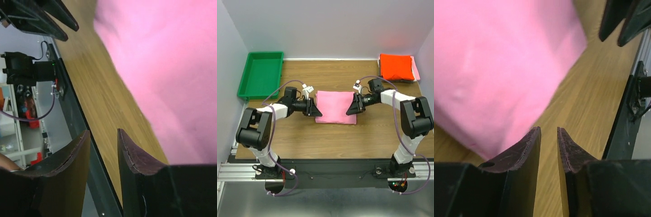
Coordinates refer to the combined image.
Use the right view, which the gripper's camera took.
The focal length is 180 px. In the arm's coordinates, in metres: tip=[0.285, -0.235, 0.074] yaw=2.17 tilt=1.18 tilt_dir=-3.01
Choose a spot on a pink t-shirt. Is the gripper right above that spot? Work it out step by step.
Pink t-shirt: pixel (491, 59)
Where the gripper would land: (505, 129)
Gap right in the picture ~ -0.021 m
Gap up in the picture ~ 0.075 m
Picture right, in the arm's axes = (cos(yaw), sin(yaw)) = (cos(2.17), sin(2.17)) = (-0.564, 0.826)
Picture up, in the arm's axes = (-sin(yaw), cos(yaw)) = (-0.826, -0.564)
Move = gap right * picture right + gap up * picture up = -0.021 * (-0.564, 0.826) + 0.075 * (-0.826, -0.564) = (-0.050, -0.060) m
Target = tip + move = (0.285, -0.235) + (-0.050, -0.060) = (0.235, -0.295) m
Length of the move = sqrt((-0.050)**2 + (-0.060)**2) = 0.078 m
Lined up (within 0.02 m)? 0.078 >= 0.02, so no
